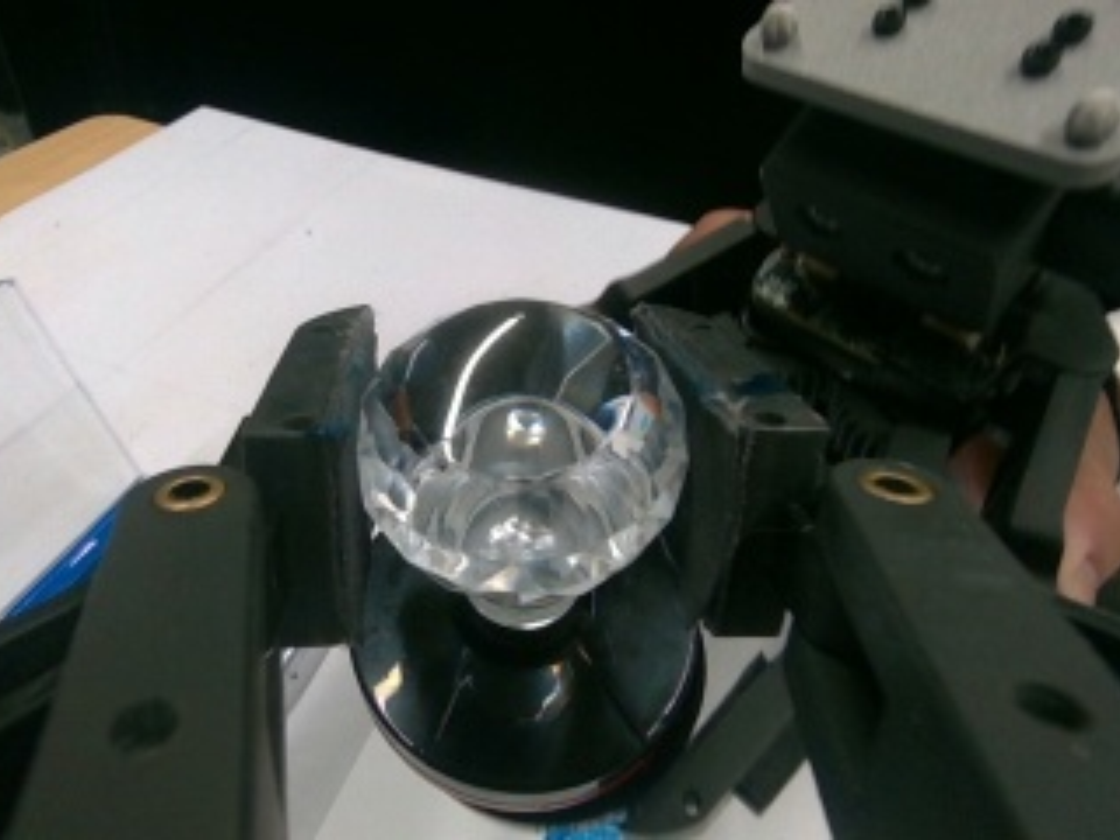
The faceted crystal knob has a width of 0.040 m.
